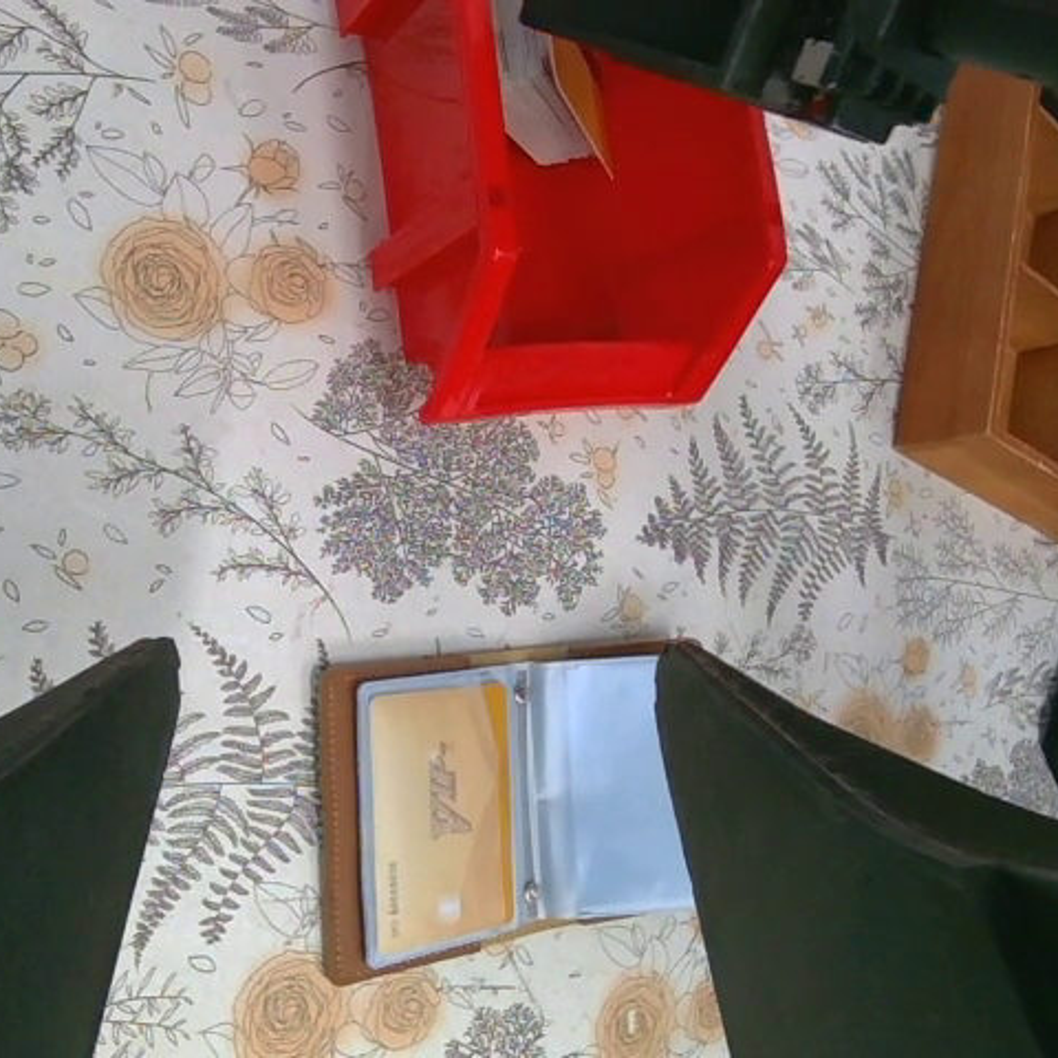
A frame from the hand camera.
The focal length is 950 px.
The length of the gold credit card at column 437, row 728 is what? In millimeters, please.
86 mm
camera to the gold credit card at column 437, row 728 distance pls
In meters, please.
0.32 m
